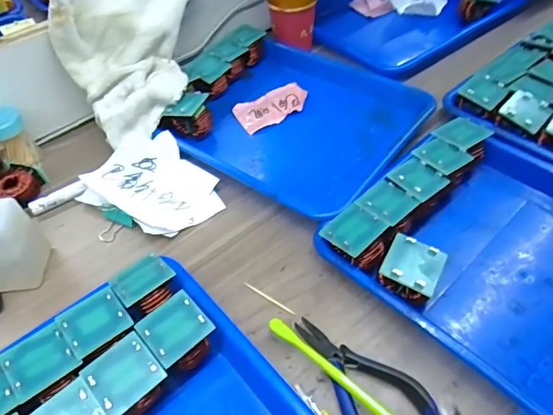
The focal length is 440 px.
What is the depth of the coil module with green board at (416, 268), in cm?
38.0
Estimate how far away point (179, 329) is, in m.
0.338
